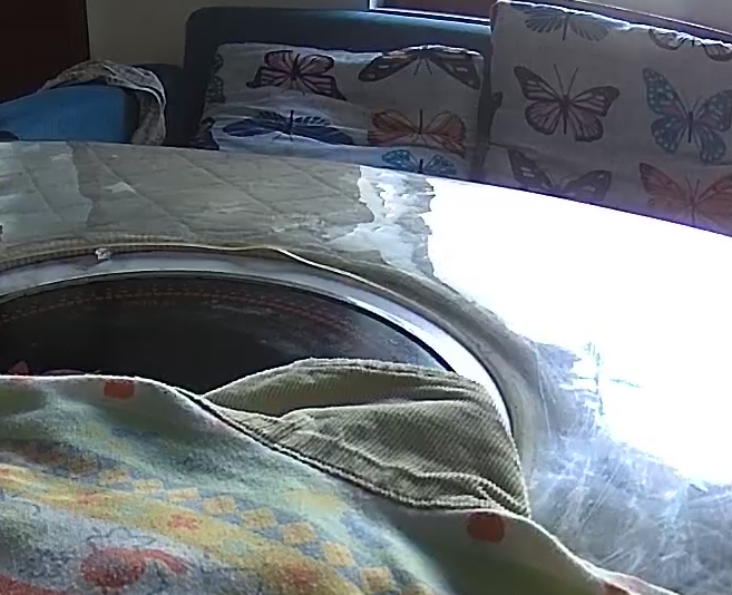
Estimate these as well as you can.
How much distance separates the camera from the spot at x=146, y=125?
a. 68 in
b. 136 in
a.
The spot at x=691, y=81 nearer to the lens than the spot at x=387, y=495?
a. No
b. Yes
a.
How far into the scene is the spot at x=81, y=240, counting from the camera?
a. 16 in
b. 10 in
a.
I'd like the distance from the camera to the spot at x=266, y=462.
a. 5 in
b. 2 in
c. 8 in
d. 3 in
c.
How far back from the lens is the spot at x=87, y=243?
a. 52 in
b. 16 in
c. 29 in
b.
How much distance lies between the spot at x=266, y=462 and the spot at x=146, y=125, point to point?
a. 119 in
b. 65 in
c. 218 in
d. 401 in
b.
